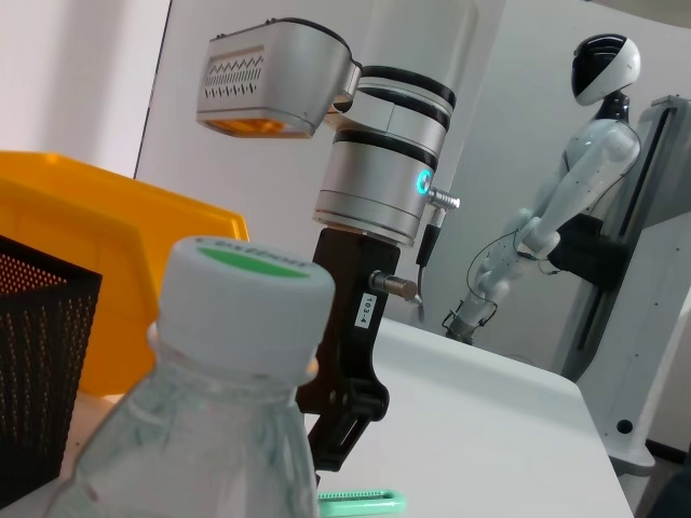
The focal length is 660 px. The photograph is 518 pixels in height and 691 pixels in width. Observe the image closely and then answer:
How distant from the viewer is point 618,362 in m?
1.921

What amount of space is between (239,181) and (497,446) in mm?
485

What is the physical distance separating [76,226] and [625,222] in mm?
1784

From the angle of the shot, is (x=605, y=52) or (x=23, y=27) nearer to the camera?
(x=23, y=27)

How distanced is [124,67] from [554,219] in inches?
52.98

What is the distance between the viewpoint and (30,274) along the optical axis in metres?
0.330

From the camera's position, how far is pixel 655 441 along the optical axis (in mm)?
2777

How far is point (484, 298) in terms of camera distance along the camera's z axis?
1917mm

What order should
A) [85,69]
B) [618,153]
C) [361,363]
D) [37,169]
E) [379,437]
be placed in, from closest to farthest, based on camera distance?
[361,363], [379,437], [37,169], [85,69], [618,153]

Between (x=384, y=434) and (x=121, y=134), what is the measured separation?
519 millimetres

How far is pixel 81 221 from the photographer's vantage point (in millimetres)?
398

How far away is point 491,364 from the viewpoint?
0.725 metres

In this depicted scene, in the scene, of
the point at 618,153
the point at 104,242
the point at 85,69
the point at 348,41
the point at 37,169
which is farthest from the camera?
the point at 618,153

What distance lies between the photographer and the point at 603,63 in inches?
73.99

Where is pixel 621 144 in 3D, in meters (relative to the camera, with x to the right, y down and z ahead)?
(0.747, -0.312, 1.754)

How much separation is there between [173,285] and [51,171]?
485 millimetres

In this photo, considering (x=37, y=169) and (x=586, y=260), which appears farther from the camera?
(x=586, y=260)

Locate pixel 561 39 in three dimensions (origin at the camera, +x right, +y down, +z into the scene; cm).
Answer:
(81.0, -80.9, 240.8)

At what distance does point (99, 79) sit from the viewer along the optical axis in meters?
0.729

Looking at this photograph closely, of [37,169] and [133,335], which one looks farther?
[37,169]

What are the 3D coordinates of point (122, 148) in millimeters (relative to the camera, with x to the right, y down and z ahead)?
(-266, -140, 817)

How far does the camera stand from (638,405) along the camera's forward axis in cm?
191.3

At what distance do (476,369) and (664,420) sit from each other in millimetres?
2457
